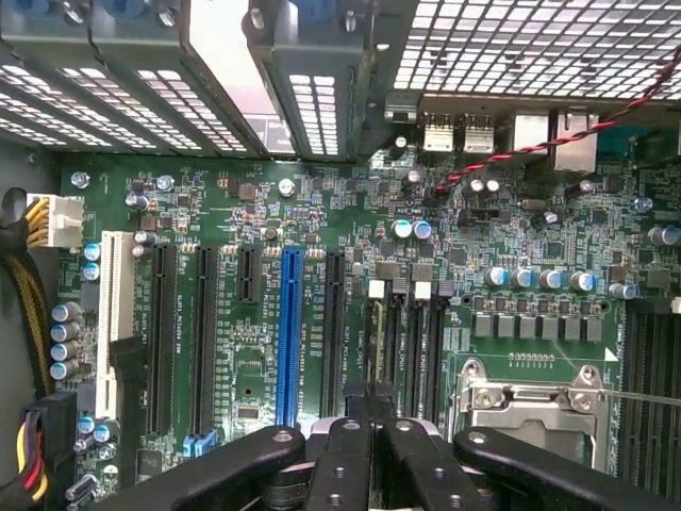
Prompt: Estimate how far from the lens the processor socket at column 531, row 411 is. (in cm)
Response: 19.6 cm

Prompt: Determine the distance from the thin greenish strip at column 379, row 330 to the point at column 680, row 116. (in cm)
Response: 15.7 cm

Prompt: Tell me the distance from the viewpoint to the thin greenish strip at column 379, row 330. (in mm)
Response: 199 mm

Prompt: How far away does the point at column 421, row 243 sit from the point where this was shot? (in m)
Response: 0.201 m

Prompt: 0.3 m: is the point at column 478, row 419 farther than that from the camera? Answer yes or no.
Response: No

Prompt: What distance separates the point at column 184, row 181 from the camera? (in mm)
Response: 202 mm

